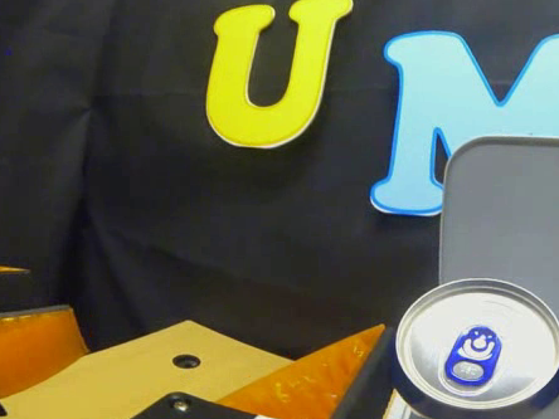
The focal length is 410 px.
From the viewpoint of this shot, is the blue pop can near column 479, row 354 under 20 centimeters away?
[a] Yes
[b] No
a
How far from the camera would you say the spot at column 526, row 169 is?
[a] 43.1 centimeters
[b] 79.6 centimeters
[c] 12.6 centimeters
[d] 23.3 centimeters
d
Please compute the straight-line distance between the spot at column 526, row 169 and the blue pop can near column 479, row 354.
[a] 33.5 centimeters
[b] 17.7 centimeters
b
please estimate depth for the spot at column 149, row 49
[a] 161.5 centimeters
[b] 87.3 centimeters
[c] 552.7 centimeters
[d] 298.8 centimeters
b
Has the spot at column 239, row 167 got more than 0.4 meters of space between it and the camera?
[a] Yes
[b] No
a
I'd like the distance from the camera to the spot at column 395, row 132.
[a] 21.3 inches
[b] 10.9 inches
a
